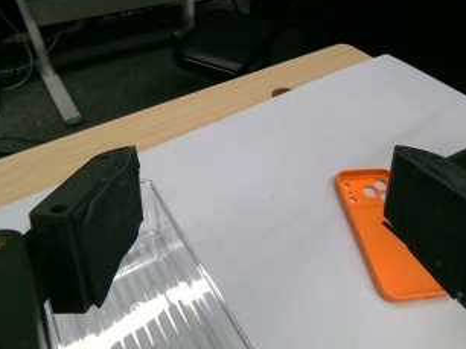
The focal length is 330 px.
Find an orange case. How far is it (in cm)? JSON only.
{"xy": [404, 282], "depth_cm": 31.4}
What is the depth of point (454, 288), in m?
0.077
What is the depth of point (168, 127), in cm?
46.7
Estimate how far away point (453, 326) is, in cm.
29.1
